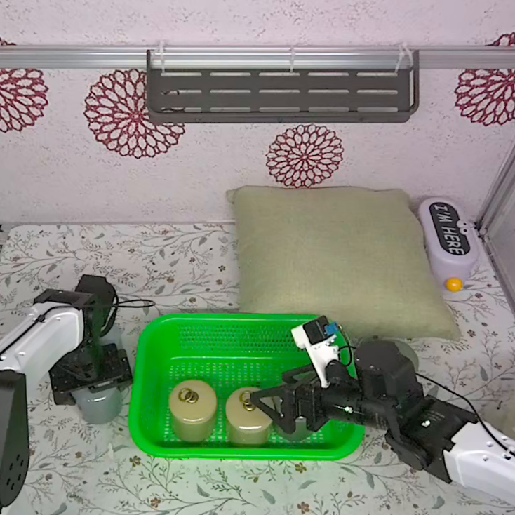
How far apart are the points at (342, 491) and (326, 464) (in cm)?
4.9
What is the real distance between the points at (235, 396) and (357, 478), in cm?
24.6
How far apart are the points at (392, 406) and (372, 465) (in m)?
0.31
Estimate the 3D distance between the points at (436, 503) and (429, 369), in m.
0.25
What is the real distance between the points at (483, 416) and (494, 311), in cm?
26.0
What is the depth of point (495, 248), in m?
1.27
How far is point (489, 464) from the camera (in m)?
0.54
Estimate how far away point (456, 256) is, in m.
1.05
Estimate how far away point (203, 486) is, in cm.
86.1
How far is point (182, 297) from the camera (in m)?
1.11
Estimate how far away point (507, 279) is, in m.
1.21
